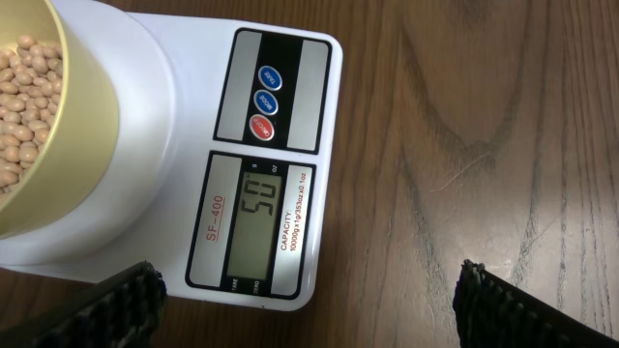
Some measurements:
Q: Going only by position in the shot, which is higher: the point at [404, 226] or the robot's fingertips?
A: the point at [404, 226]
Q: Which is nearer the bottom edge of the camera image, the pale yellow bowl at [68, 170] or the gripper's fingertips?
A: the gripper's fingertips
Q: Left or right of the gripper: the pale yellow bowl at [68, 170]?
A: left
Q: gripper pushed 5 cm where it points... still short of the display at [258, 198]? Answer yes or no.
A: yes
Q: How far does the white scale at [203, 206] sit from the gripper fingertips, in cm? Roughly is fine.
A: 8 cm
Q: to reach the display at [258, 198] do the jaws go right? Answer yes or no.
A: no
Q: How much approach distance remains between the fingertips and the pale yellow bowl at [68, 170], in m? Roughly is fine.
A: 0.03 m
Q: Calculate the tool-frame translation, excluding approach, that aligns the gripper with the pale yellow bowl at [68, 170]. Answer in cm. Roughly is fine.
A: left 9 cm; up 2 cm
